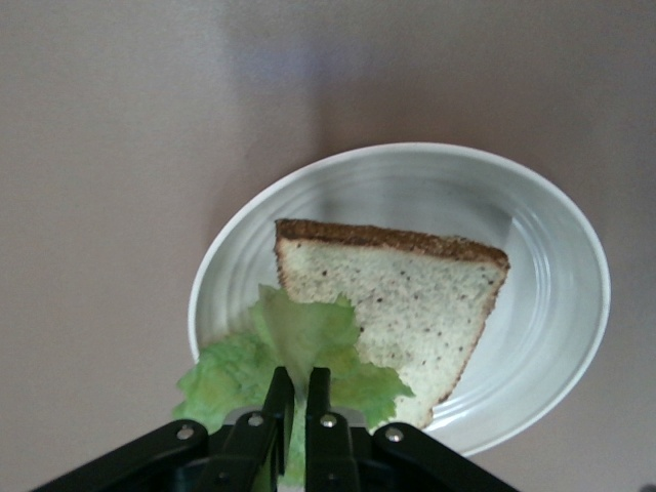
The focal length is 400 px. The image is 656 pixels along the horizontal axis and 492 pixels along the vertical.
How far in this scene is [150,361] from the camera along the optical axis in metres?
0.237

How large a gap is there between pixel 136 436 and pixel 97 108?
0.219m

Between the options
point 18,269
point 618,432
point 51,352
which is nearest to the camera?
point 18,269

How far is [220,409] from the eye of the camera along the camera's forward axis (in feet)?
0.539

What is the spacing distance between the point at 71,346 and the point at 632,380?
341 millimetres

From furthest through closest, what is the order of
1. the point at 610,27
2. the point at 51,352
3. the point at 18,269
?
the point at 51,352, the point at 18,269, the point at 610,27

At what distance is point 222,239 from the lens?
0.539ft

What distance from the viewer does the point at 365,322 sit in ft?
0.658

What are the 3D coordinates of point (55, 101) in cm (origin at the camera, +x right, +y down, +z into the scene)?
(-11.6, -6.1, 16.5)

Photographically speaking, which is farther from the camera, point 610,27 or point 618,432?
point 618,432

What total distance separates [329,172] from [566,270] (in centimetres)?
12.4

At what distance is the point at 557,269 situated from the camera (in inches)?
7.49

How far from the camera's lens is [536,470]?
28.8cm

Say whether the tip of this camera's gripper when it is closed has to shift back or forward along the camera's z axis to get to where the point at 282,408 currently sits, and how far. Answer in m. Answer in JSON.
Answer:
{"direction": "back", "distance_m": 0.035}

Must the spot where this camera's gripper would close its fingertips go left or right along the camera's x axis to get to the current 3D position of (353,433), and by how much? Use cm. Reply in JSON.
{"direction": "right", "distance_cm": 1.8}

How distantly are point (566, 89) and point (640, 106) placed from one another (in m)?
0.033

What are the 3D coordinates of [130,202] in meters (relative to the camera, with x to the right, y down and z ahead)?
(-0.095, -0.021, 0.187)

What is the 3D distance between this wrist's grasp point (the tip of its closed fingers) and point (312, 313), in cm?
3.3

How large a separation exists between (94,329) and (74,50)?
0.147 m

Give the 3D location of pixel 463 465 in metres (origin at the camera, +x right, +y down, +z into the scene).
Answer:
(0.033, 0.054, 0.097)

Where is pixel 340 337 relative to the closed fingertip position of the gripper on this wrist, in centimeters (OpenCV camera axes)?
(1.5, -2.3, 0.0)

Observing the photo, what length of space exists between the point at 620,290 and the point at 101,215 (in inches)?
10.62

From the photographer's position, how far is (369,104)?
165mm

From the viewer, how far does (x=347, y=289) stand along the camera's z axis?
19.1cm

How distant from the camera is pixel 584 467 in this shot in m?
0.286

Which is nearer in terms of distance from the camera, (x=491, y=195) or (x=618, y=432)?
(x=491, y=195)

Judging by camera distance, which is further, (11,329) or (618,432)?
(618,432)
